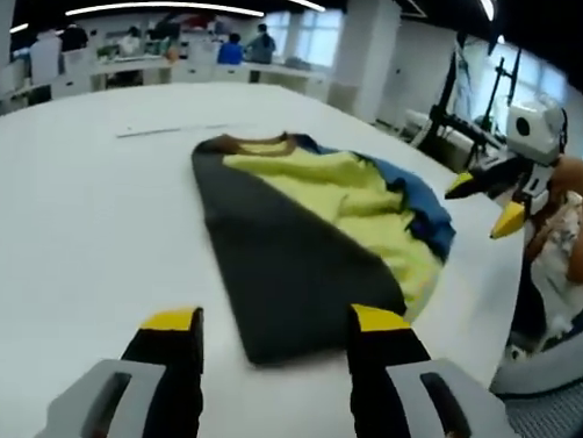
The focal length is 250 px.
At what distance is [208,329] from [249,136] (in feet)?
1.206

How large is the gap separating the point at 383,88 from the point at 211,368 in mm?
4687

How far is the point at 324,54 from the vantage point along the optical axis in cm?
396.7

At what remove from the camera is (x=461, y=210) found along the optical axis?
0.378 m

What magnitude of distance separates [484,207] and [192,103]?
769mm

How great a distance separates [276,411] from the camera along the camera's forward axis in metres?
0.111

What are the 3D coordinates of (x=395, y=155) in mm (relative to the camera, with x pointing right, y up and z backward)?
(249, 148, -534)

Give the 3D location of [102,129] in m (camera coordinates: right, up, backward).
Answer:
(-0.375, 0.175, -0.360)

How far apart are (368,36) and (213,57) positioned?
273.5cm

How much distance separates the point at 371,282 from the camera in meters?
0.175

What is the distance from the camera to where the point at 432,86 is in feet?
10.936

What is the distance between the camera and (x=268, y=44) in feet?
11.505

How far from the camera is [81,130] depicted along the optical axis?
0.342 m

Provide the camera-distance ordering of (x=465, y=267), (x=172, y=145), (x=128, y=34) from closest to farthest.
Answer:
(x=465, y=267) < (x=172, y=145) < (x=128, y=34)

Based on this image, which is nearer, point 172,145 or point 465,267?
point 465,267

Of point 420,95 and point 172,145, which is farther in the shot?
point 420,95

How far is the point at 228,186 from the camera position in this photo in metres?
0.254

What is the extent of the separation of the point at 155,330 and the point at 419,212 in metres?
0.288

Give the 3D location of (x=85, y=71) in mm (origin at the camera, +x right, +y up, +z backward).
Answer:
(-1769, 1263, -1261)

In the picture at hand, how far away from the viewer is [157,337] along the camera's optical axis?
0.076 m

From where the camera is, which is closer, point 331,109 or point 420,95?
point 331,109

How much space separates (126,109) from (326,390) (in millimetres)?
674

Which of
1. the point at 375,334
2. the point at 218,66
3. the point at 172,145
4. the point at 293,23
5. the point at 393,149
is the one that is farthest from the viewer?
the point at 293,23
